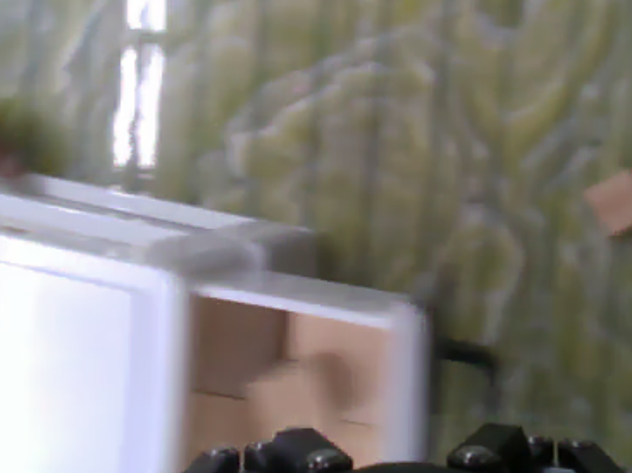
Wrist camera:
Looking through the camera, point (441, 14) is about 47.3 centimetres away.
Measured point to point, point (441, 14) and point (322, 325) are 22.6 centimetres apart.
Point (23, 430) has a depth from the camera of 35.7 centimetres.
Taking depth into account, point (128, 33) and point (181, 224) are 13.1 centimetres apart.
